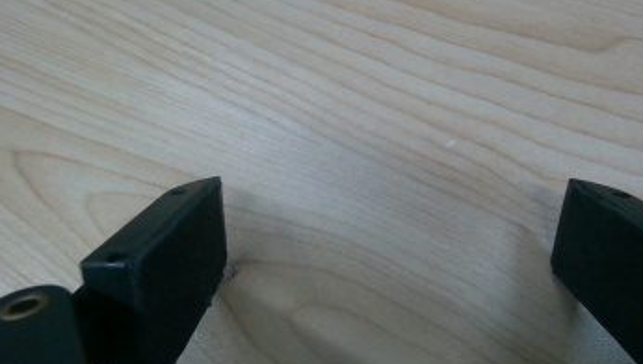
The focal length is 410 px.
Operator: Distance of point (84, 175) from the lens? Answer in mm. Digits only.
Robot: 122
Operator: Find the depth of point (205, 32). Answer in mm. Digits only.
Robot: 146
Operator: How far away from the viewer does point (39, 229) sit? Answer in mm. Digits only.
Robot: 115
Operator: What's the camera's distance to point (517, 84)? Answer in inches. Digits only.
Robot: 4.9
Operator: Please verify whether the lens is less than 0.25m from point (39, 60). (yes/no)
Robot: Yes
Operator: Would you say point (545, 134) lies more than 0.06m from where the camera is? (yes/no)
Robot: Yes
